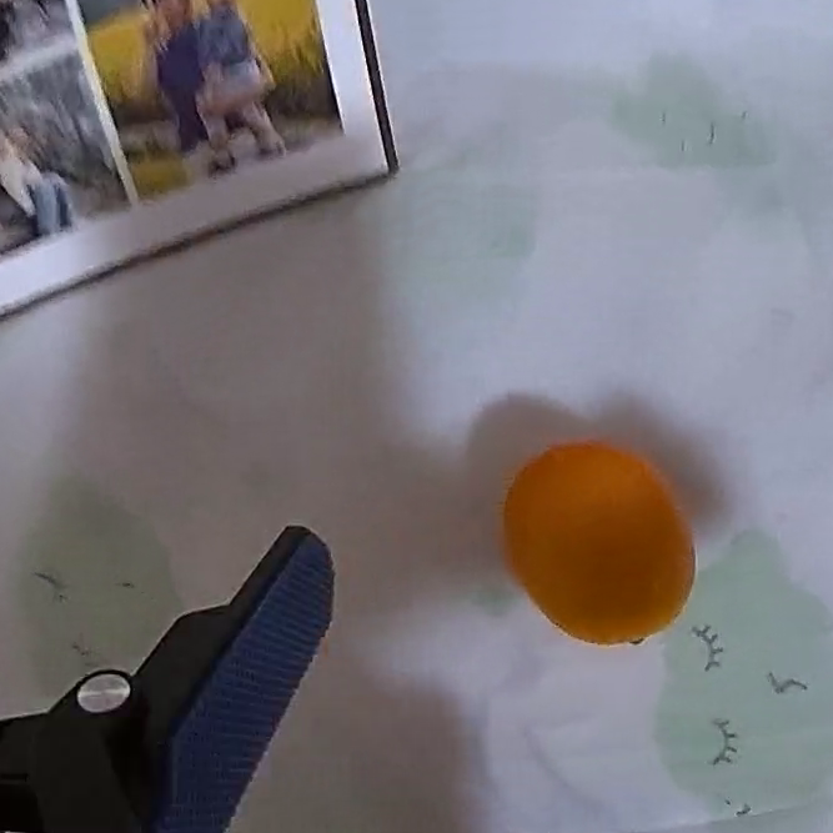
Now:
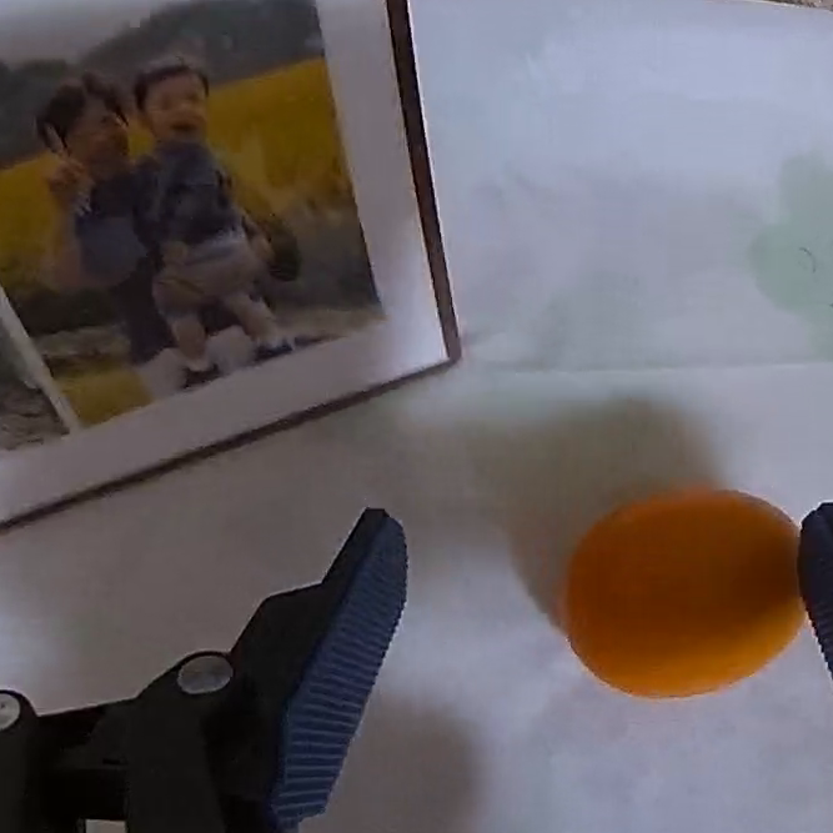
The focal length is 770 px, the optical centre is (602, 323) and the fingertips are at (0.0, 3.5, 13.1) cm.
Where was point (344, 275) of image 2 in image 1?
[318, 101]
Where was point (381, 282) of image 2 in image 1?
[343, 112]
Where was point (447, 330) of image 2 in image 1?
[388, 153]
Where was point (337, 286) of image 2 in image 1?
[314, 108]
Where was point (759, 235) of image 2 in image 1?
[622, 99]
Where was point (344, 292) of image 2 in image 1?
[318, 112]
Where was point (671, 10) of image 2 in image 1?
out of view
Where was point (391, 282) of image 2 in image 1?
[348, 108]
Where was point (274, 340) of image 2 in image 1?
[271, 143]
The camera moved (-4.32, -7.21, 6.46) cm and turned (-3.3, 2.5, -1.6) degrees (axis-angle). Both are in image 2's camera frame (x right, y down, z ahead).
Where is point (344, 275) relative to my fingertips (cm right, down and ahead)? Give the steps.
In image 1: (318, 101)
Lens distortion: too large to triangulate
Estimated depth ≈ 13.8 cm
Right of the camera ≈ -4.8 cm
Down from the camera ≈ -0.9 cm
From the fingertips = (right, down, depth) − fingertips = (-4.8, -0.9, 13.8) − (0.0, 3.5, 13.1) = (-4.8, -4.4, 0.7) cm
Between the fingers? no
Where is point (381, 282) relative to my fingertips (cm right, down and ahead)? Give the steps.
In image 1: (343, 112)
Lens distortion: too large to triangulate
Estimated depth ≈ 14.3 cm
Right of the camera = (x − centre x) × depth / focal length = (381 − 602) × 14.3 / 770 = -4.1 cm
Down from the camera = (y − centre y) × depth / focal length = (282 − 323) × 14.3 / 770 = -0.8 cm
From the fingertips = (right, down, depth) − fingertips = (-4.1, -0.8, 14.3) − (0.0, 3.5, 13.1) = (-4.1, -4.3, 1.2) cm
Between the fingers? no
